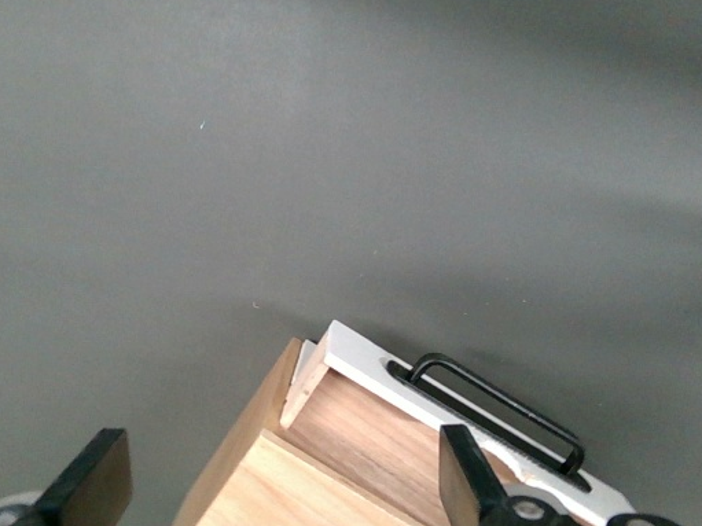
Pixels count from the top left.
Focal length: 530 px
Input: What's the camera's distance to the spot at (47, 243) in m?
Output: ~0.586 metres
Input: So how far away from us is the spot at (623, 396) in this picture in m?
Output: ~0.614 metres
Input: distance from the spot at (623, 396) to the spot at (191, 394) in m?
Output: ~0.496 metres
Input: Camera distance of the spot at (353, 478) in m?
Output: ~0.464 metres
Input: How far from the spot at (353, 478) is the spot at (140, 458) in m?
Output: ~0.326 metres
